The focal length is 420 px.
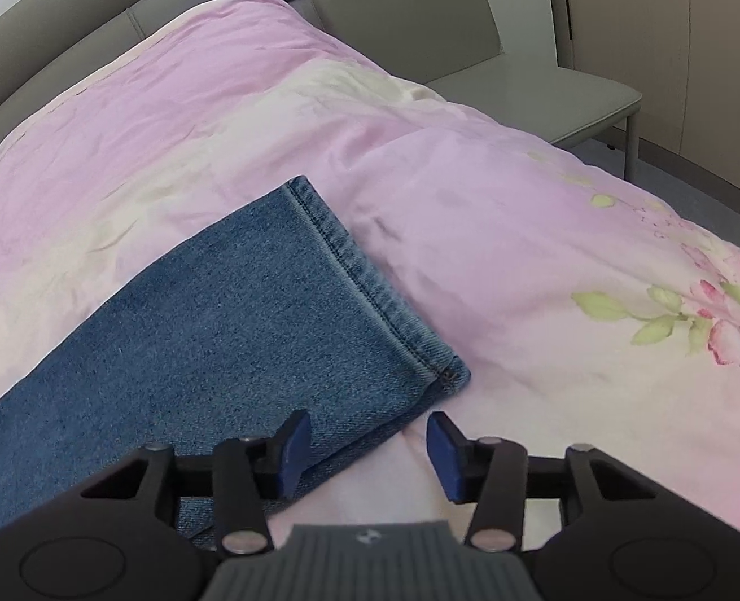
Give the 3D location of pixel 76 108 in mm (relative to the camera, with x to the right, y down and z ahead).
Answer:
(-555, -375, 612)

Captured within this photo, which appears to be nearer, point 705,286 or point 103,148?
point 705,286

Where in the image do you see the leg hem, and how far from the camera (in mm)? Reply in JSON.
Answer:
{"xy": [369, 290], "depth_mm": 249}

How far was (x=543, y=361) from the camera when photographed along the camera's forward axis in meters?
0.198

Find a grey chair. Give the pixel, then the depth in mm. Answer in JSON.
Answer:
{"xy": [432, 25], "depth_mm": 820}

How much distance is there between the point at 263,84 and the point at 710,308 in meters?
0.570

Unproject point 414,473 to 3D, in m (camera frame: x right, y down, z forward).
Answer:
(0.021, 0.081, 0.190)

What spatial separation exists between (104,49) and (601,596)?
45.27 inches

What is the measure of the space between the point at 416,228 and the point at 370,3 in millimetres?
744

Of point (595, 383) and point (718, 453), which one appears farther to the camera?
point (595, 383)

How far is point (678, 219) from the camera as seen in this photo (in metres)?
0.252

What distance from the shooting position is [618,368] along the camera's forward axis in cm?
17.5

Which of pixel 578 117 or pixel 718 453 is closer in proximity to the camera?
pixel 718 453

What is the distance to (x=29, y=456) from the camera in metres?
0.251

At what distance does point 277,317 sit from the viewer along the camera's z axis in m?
0.257

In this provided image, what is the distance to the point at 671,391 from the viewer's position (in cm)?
15.6

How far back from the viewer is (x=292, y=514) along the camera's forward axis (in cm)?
18.8

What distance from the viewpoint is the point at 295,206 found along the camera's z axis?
11.64 inches

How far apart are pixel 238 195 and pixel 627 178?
0.837 m
